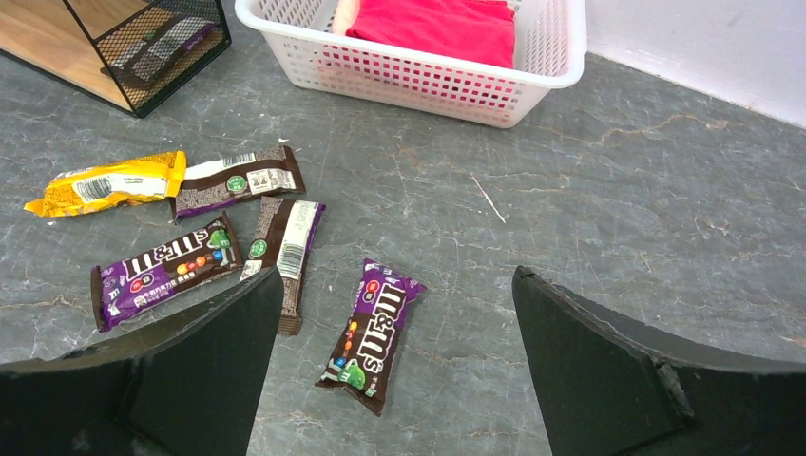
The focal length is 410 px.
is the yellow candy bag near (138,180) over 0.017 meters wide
yes
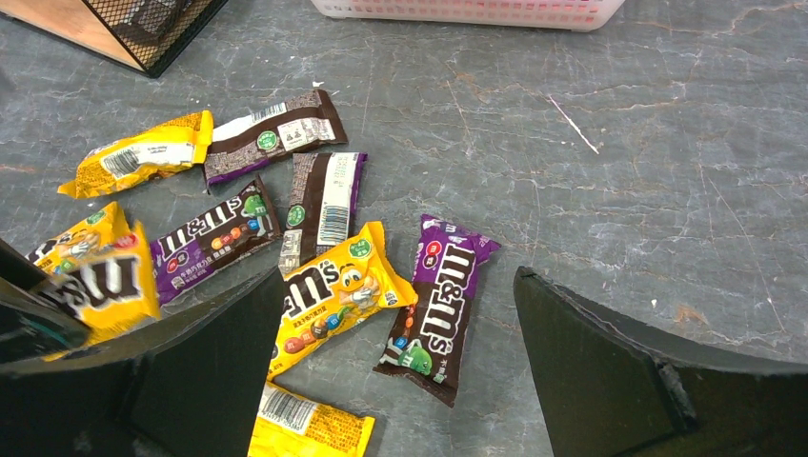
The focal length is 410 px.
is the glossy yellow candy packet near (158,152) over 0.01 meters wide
yes
